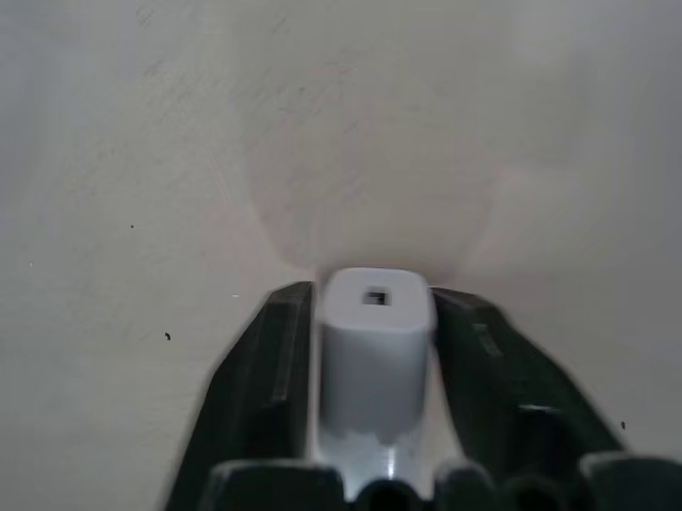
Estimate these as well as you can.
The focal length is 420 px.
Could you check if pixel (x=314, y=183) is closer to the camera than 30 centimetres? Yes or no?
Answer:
Yes.
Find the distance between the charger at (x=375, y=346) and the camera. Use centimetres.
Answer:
8.1 centimetres.
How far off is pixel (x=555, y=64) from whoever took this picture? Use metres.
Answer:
0.093 metres.
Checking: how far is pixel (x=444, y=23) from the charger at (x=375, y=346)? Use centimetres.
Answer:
7.1 centimetres.
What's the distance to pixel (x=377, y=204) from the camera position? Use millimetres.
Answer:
106 millimetres.
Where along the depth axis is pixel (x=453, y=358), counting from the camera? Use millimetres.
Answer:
82 millimetres.
